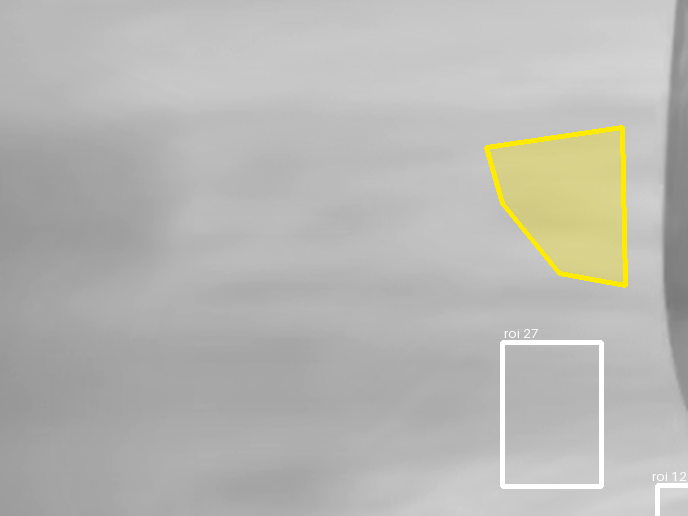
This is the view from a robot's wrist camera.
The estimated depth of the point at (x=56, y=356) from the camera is 34.2 centimeters.
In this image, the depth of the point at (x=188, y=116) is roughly 36.7 centimeters.
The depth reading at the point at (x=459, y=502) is 32.8 centimeters.
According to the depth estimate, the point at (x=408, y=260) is 35.4 centimeters from the camera.
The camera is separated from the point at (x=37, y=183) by 35.7 centimeters.
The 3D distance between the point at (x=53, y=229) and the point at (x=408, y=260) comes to 8.4 centimeters.
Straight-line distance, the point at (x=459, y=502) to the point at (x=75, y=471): 8.6 centimeters.
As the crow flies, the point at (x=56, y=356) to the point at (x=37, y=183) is 4.4 centimeters.
